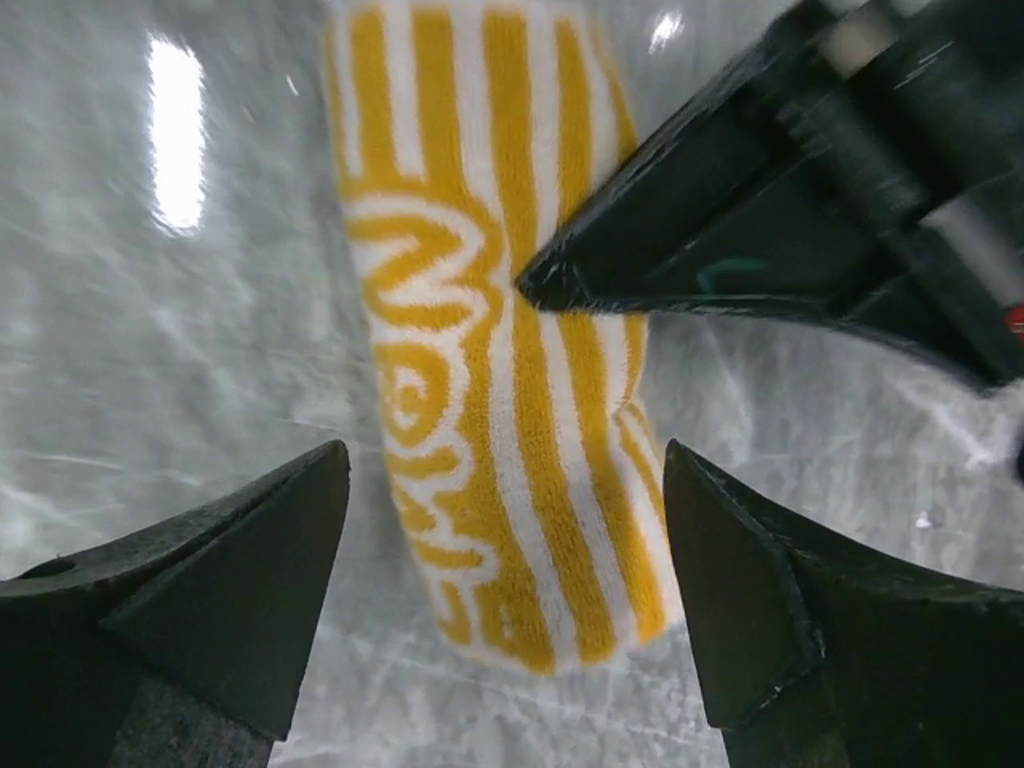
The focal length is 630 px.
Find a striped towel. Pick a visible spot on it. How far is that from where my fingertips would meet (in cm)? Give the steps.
Where the fingertips would meet: pixel (502, 458), depth ≈ 14.9 cm
Striped towel: pixel (482, 116), depth ≈ 15.6 cm
Forward = object depth - fingertip depth = 15.6 - 14.9 = 0.7 cm
Right of the fingertips ≈ -0.5 cm
Down from the fingertips ≈ -8.4 cm
Distance = √(forward² + right² + down²) = √(0.7² + (-0.5)² + (-8.4)²) = 8.4 cm
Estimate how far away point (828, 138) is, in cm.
13.0
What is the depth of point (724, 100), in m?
0.14
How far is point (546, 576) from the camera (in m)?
0.17
